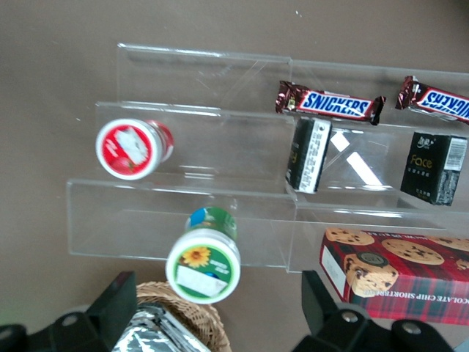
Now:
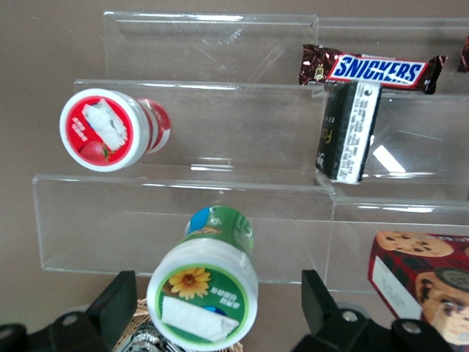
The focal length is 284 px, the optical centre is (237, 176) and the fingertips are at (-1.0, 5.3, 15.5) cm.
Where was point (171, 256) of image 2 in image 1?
[182, 239]
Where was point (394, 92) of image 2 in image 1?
[348, 122]
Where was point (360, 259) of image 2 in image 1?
[315, 249]
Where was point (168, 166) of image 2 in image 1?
[170, 174]
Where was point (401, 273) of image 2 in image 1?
[337, 256]
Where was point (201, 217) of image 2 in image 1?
[198, 215]
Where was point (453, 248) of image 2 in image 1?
[374, 239]
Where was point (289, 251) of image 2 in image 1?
[263, 241]
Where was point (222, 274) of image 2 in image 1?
[218, 251]
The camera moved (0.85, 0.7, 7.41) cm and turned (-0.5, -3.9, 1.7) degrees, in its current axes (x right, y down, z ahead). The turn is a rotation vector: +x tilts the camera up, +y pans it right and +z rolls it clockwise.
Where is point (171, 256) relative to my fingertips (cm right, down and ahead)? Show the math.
In image 1: (182, 239)
Lens distortion: small
Without the rotation = (182, 239) rotated by (0.5, 3.9, -1.7) degrees = (204, 237)
Parallax in x = 204 - 171 = 33 px
Pixels from centre = 204 - 237 = -33 px
Depth = (focal length * move right - pixels from centre * move ahead) / parallax = (284 * 0.85 - (-33) * 7.41) / 33 = (241.4 - (-244.53)) / 33 = 485.93 / 33 = 14.7 cm
Right of the camera = (x - centre x) * depth / focal length = (171 - 237) * 14.7 / 284 = -3.4 cm
Down from the camera = (y - centre y) * depth / focal length = (256 - 176) * 14.7 / 284 = 4.1 cm
Offset = (right, down, depth) - fingertips = (-3.4, 4.1, 14.7) - (-1.0, 5.3, 15.5) = (-2.4, -1.2, -0.8) cm
Between the fingers? maybe
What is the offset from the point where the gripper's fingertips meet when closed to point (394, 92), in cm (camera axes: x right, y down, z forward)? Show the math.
In image 1: (348, 122)
Lens distortion: small
Without the rotation = (348, 122) rotated by (0.5, 3.9, -1.7) degrees = (369, 114)
Parallax in x = 369 - 394 = -25 px
Pixels from centre = 369 - 237 = 132 px
Depth = (focal length * move right - pixels from centre * move ahead) / parallax = (284 * 0.85 - 132 * 7.41) / (-25) = (241.4 - 978.12) / (-25) = -736.72 / (-25) = 29.5 cm
Right of the camera ≈ 16.5 cm
Down from the camera ≈ -8.8 cm
Offset = (right, down, depth) - fingertips = (16.5, -8.8, 29.5) - (-1.0, 5.3, 15.5) = (17.5, -14.1, 14.0) cm
Between the fingers? no
